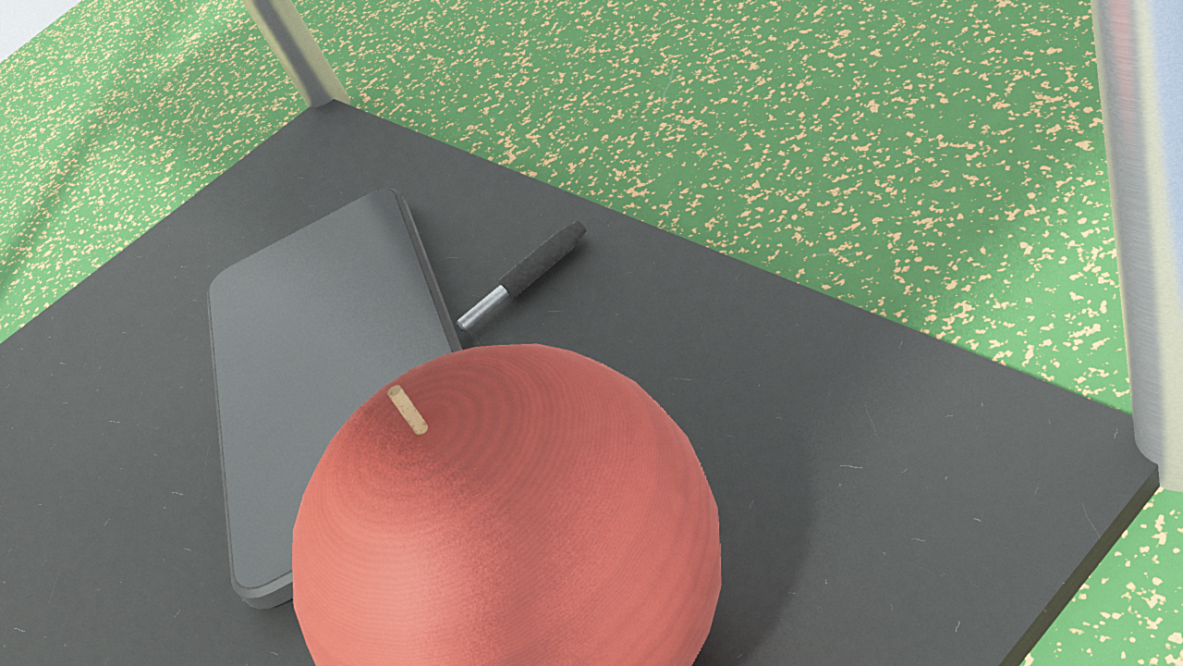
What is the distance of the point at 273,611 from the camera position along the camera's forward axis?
29.4 centimetres

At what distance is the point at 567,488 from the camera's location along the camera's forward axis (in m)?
0.19

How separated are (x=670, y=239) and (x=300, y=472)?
123mm

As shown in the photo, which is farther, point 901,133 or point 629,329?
point 901,133

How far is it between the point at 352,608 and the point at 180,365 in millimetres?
221

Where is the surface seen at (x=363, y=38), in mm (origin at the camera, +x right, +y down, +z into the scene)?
(-106, -137, 545)

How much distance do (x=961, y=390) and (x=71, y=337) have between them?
1.055ft

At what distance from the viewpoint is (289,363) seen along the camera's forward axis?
1.159 feet

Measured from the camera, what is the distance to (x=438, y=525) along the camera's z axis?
7.53 inches

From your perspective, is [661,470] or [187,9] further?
[187,9]

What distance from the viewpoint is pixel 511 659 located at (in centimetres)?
18.8

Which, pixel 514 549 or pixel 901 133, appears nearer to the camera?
pixel 514 549

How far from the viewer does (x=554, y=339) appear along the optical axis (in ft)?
1.08

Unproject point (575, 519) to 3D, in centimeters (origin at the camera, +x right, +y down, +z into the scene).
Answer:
(-0.3, 3.0, 19.2)

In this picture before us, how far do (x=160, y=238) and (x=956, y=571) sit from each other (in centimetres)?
34.3

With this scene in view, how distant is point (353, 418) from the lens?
0.22m

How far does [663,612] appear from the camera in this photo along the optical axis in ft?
0.65
